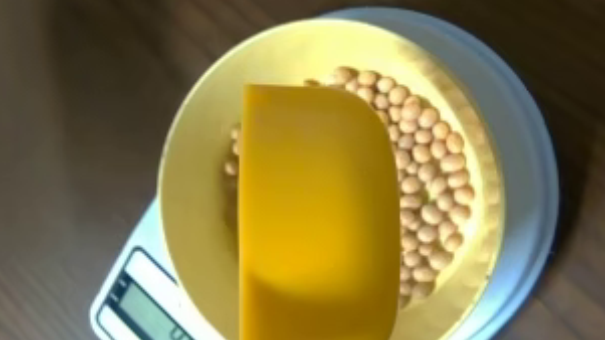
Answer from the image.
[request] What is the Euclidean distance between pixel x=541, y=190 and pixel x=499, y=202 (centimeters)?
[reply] Roughly 5.2 cm.
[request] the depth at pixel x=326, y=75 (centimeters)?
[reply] Roughly 25.1 cm.
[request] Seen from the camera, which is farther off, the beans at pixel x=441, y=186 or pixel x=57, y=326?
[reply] Pixel x=57, y=326.
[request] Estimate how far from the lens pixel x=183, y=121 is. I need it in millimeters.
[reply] Roughly 235 mm.
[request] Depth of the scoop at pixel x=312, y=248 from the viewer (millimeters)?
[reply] Roughly 95 mm.
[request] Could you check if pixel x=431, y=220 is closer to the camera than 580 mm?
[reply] Yes.
